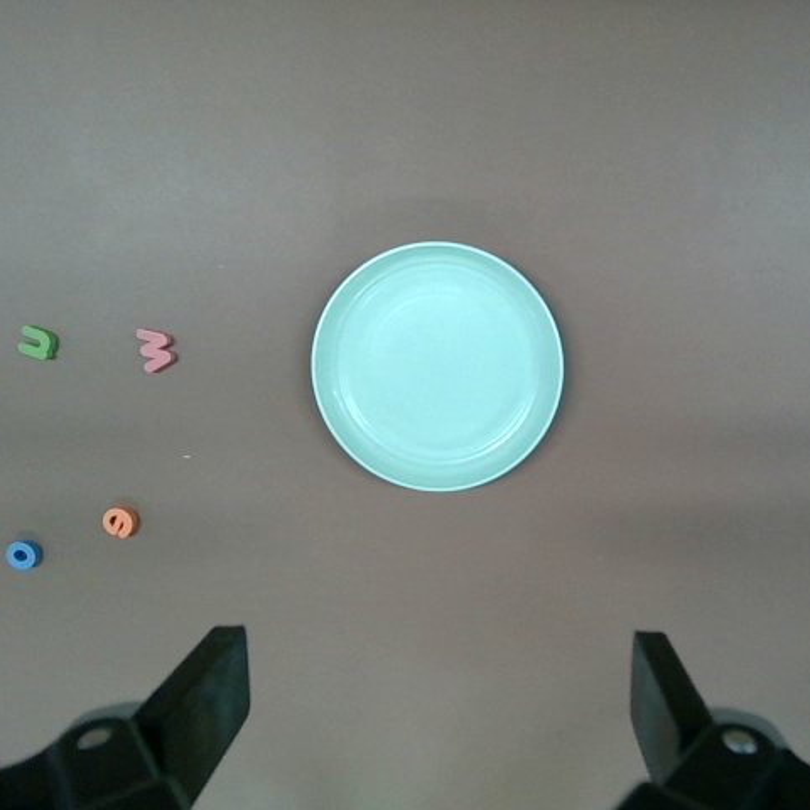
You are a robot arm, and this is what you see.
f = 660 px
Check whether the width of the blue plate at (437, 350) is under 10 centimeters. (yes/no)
No
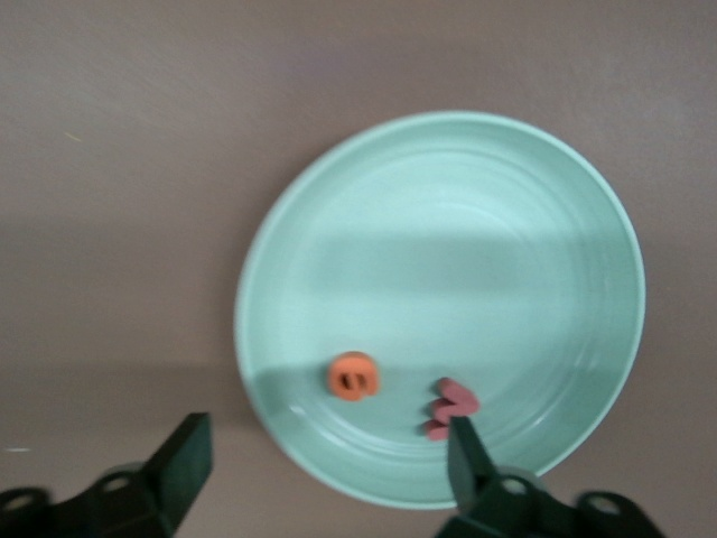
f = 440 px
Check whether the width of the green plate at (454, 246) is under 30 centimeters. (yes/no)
Yes
